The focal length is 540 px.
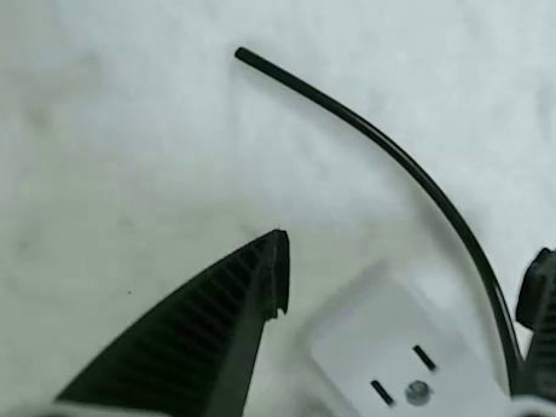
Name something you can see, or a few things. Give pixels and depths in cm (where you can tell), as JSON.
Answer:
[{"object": "white outlet block", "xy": [407, 375], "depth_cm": 12.4}, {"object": "black cord", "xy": [387, 142]}]

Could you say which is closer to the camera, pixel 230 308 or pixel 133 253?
pixel 230 308

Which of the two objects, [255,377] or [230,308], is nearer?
[230,308]

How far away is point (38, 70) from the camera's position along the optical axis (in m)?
0.153

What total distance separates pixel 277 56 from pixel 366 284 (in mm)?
65

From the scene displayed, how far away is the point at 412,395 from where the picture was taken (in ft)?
0.412

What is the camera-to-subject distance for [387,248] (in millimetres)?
143

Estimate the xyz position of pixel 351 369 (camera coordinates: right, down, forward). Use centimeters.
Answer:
(1.7, 3.7, 12.8)

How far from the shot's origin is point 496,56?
0.136 metres

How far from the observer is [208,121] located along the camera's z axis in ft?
0.486

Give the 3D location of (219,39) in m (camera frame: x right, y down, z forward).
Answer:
(-0.016, -0.045, 0.146)

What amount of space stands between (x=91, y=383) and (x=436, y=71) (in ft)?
0.351

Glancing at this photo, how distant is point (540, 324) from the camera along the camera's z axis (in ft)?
0.316

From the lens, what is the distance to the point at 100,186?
0.502ft

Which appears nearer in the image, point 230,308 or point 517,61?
point 230,308

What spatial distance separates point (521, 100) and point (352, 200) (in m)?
0.051

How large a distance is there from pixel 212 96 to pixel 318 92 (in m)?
0.029

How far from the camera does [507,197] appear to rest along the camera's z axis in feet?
0.454
